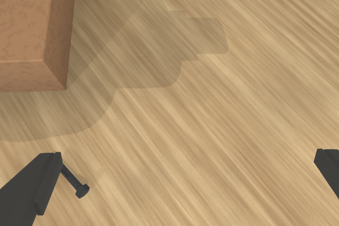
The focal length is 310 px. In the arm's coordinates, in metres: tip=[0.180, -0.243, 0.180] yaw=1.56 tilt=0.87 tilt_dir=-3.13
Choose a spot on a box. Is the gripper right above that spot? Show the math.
Box: at (9, 22)
Spot straight below the gripper: (180, 181)
Gap right in the picture ≈ -0.104 m
Gap up in the picture ≈ 0.091 m
Picture right, in the arm's axes = (cos(yaw), sin(yaw)) = (cos(1.56), sin(1.56)) = (0.011, 1.000)
Picture up, in the arm's axes = (-sin(yaw), cos(yaw)) = (-1.000, 0.011)
Move = gap right × picture right + gap up × picture up = -0.104 × (0.011, 1.000) + 0.091 × (-1.000, 0.011) = (-0.092, -0.103) m
Target = tip + move = (0.180, -0.243) + (-0.092, -0.103) = (0.088, -0.346) m
Distance to move = √((-0.092)² + (-0.103)²) = 0.138 m
Lined up (within 0.02 m)? 0.138 ≥ 0.02, so no
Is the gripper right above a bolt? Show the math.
Bolt: at (75, 183)
Spot straight below the gripper: (180, 181)
Gap right in the picture ≈ -0.066 m
Gap up in the picture ≈ -0.001 m
Picture right, in the arm's axes = (cos(yaw), sin(yaw)) = (cos(1.56), sin(1.56)) = (0.011, 1.000)
Picture up, in the arm's axes = (-sin(yaw), cos(yaw)) = (-1.000, 0.011)
Move = gap right × picture right + gap up × picture up = -0.066 × (0.011, 1.000) + (-0.001) × (-1.000, 0.011) = (0.000, -0.066) m
Target = tip + move = (0.180, -0.243) + (0.000, -0.066) = (0.180, -0.309) m
Distance to move = √(0.000² + (-0.066)²) = 0.066 m
Lined up (within 0.02 m)? 0.066 ≥ 0.02, so no
